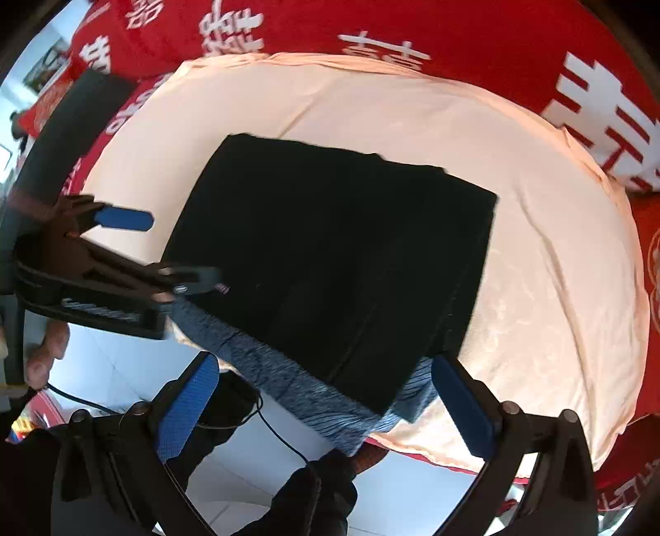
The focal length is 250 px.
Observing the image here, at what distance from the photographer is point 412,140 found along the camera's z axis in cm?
25.7

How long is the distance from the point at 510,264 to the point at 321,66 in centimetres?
46.2

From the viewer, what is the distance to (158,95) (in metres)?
0.40

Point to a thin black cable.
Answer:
[278, 436]

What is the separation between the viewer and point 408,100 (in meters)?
0.28

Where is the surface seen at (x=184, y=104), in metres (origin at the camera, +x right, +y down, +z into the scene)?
(-0.286, -0.357, 0.365)

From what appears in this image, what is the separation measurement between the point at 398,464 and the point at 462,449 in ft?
2.02

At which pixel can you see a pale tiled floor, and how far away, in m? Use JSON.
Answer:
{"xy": [123, 371], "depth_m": 0.702}

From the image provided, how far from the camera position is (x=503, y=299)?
0.643 feet

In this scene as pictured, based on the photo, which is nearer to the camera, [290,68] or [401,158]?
[401,158]

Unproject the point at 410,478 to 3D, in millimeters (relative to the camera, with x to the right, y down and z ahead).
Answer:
(272, 632, 589)

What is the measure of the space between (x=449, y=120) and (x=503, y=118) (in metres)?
0.10

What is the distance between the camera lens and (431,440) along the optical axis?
6.92 inches

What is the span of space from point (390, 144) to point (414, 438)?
308 millimetres

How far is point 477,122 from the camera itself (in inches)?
10.06

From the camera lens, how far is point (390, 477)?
23.60 inches

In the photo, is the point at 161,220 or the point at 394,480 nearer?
the point at 161,220

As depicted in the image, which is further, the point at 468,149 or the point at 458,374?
the point at 468,149

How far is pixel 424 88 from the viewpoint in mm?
290
